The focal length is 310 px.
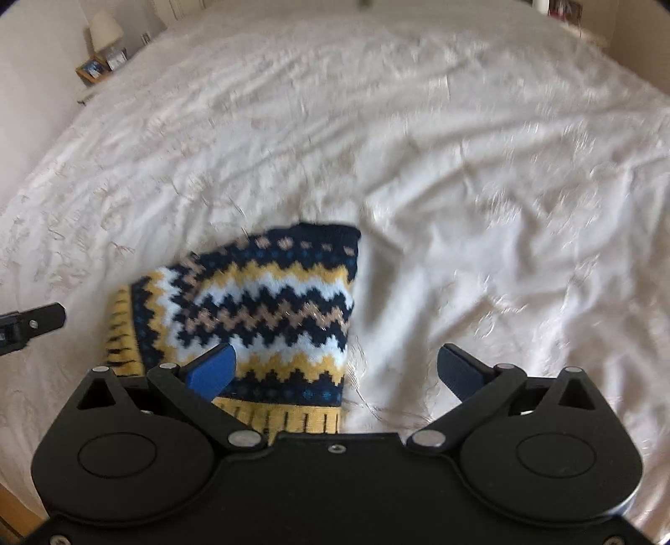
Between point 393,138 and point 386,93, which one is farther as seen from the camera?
point 386,93

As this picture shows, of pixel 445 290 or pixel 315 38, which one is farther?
pixel 315 38

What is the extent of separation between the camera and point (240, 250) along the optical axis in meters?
0.251

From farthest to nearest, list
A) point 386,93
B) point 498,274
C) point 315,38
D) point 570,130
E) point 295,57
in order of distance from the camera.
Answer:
point 315,38 > point 295,57 > point 386,93 > point 570,130 > point 498,274

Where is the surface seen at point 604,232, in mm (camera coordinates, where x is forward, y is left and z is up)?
(241, -283, 43)

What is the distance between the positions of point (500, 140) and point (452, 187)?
0.109 meters

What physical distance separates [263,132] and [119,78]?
92.8 cm

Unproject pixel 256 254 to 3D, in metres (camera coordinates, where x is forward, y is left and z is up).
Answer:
(0.244, 0.065, 0.015)

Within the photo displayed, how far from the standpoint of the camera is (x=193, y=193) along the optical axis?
1.171 feet

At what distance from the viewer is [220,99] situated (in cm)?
48.4

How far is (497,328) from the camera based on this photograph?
0.224 meters

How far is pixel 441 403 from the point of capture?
0.200 metres

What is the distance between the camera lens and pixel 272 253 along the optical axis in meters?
0.244

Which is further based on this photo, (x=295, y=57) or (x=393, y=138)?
(x=295, y=57)

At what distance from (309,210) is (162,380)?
25.0 centimetres

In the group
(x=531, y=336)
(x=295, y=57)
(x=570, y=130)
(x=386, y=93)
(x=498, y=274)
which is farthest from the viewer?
(x=295, y=57)

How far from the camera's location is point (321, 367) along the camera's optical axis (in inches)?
7.59

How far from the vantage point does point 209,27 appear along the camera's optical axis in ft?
2.874

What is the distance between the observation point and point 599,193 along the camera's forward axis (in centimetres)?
25.2

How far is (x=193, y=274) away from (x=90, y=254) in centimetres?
23.1

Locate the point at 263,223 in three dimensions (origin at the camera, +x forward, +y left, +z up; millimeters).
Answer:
(316, 78, 52)

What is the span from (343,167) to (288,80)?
27.6 centimetres

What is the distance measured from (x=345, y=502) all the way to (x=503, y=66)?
69.4 cm
